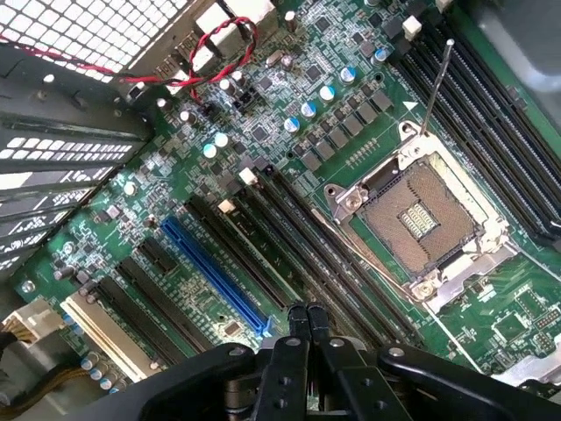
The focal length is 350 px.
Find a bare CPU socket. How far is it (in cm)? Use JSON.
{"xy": [422, 219], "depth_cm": 20.6}
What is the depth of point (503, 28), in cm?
18.0
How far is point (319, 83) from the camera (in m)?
0.20
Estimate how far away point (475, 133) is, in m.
0.19
